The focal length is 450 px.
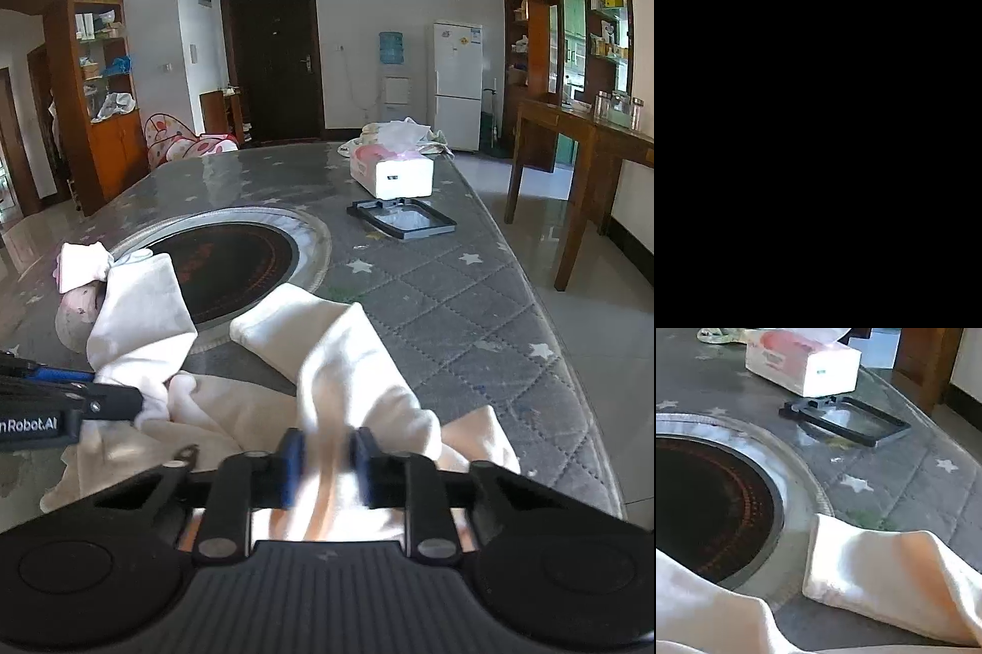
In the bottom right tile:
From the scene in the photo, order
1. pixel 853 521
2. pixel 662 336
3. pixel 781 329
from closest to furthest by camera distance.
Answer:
pixel 853 521
pixel 781 329
pixel 662 336

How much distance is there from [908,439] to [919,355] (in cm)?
255.9

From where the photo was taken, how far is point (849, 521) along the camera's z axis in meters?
0.33

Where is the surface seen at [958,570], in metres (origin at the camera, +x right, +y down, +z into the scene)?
(0.078, 0.041, 0.237)

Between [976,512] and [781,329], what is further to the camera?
[781,329]

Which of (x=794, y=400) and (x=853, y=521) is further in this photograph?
(x=794, y=400)

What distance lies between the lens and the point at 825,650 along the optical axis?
22.4 cm

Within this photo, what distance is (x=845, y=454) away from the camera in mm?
412

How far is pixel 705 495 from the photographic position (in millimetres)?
333

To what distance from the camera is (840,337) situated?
509 mm

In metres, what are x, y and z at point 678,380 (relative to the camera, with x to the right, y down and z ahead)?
(-0.171, -0.147, 0.535)

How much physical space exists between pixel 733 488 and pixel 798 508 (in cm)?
5.5

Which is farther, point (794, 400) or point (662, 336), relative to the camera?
point (662, 336)

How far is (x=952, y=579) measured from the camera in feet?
0.76

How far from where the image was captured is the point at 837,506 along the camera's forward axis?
339 millimetres

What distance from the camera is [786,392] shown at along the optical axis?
0.53 meters

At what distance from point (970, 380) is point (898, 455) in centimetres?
226.9

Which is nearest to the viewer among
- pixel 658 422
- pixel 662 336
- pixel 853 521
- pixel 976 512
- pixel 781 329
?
pixel 853 521

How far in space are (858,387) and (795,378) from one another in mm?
111

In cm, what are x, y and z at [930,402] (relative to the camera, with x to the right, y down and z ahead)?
(43.6, -36.1, 169.5)

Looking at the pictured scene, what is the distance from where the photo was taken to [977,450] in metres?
2.19

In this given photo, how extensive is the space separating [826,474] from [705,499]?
105mm

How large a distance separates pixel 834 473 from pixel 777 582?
0.14m
